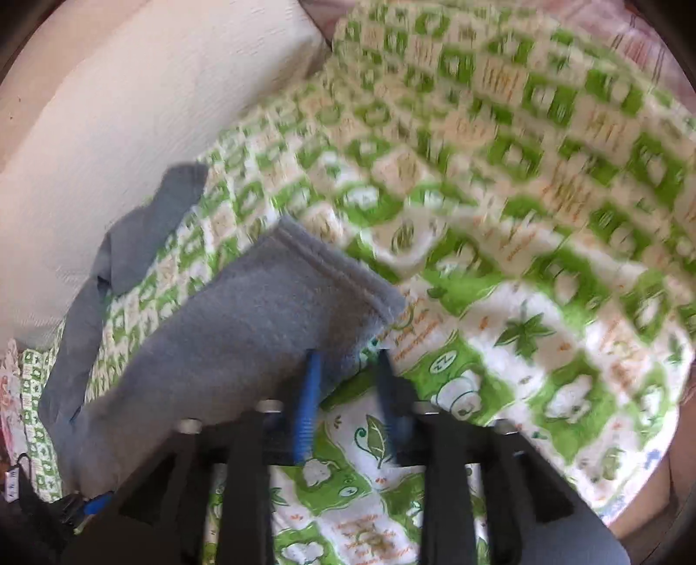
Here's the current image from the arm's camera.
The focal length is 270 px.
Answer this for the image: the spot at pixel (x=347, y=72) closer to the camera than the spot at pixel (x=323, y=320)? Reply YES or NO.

NO

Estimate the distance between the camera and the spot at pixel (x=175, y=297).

about 21.9cm

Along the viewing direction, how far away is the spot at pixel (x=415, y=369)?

about 11.4cm

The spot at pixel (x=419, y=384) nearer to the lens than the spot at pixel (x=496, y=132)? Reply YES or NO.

YES

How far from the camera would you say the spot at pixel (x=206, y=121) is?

about 35.7cm

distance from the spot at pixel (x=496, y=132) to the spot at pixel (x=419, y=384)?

about 17.4cm

